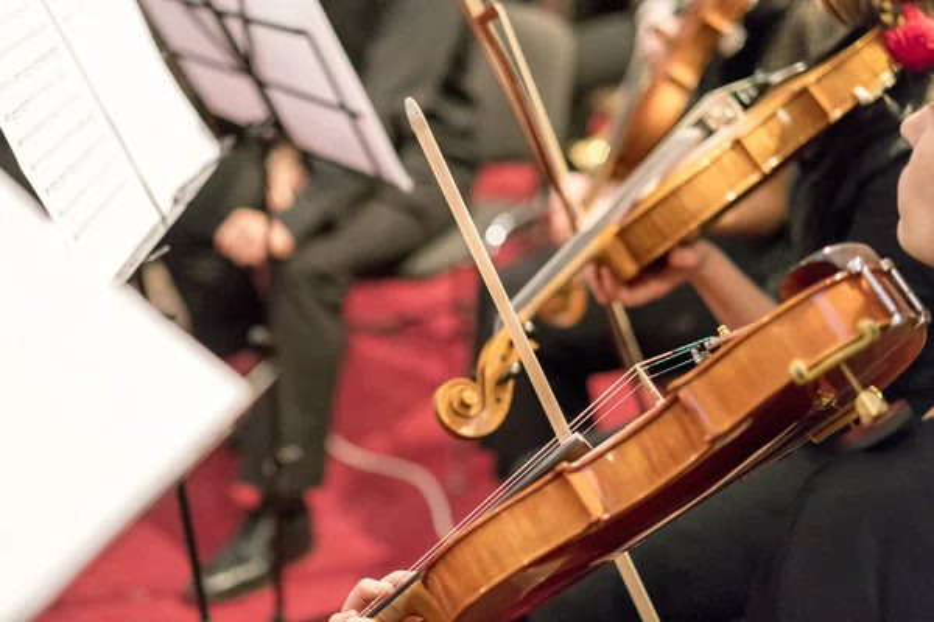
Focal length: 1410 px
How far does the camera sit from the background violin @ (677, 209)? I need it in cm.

Maybe 133.7 cm.

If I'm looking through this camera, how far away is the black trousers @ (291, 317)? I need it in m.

1.944 m.

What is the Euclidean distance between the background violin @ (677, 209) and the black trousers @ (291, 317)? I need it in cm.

roughly 75.9 cm

